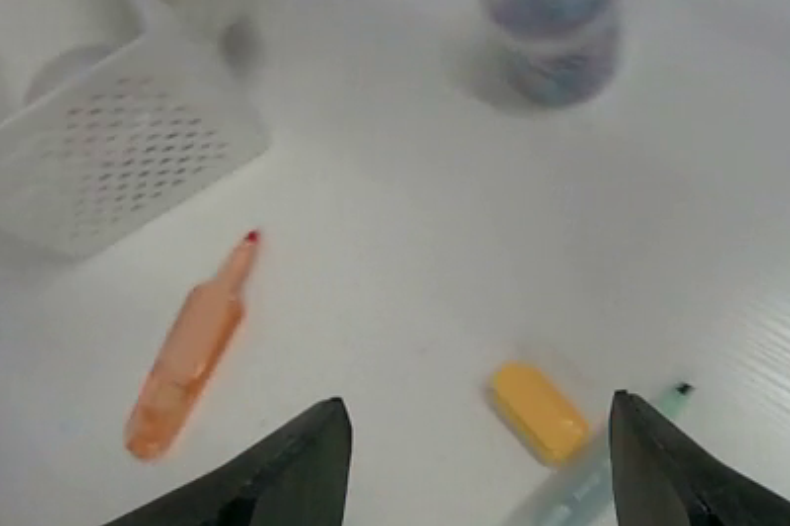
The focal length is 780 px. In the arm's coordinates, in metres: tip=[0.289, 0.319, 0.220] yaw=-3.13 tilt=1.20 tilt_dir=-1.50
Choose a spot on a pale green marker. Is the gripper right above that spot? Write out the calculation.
Pale green marker: at (573, 497)
Where the gripper would land: (568, 497)
Error right in the picture: about 0.001 m
Error up in the picture: about 0.001 m
Picture right, in the arm's axes = (cos(yaw), sin(yaw)) = (cos(-3.13), sin(-3.13)) = (-1.000, -0.012)
Picture up, in the arm's axes = (-sin(yaw), cos(yaw)) = (0.012, -1.000)
Move = error right * picture right + error up * picture up = 0.001 * (-1.000, -0.012) + 0.001 * (0.012, -1.000) = (-0.001, -0.001) m
Goal = tip + move = (0.289, 0.319) + (-0.001, -0.001) = (0.288, 0.318) m
Length of the move = sqrt((-0.001)^2 + (-0.001)^2) = 0.001 m
Lined up (within 0.02 m)? 0.001 < 0.02, so yes
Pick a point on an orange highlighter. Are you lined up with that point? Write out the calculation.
Orange highlighter: at (210, 317)
Where the gripper would land: (568, 497)
Error right in the picture: about -0.164 m
Error up in the picture: about 0.086 m
Picture right, in the arm's axes = (cos(yaw), sin(yaw)) = (cos(-3.13), sin(-3.13)) = (-1.000, -0.012)
Picture up, in the arm's axes = (-sin(yaw), cos(yaw)) = (0.012, -1.000)
Move = error right * picture right + error up * picture up = -0.164 * (-1.000, -0.012) + 0.086 * (0.012, -1.000) = (0.165, -0.084) m
Goal = tip + move = (0.289, 0.319) + (0.165, -0.084) = (0.454, 0.235) m
Length of the move = sqrt(0.165^2 + (-0.084)^2) = 0.185 m
Lined up (within 0.02 m)? 0.185 >= 0.02, so no
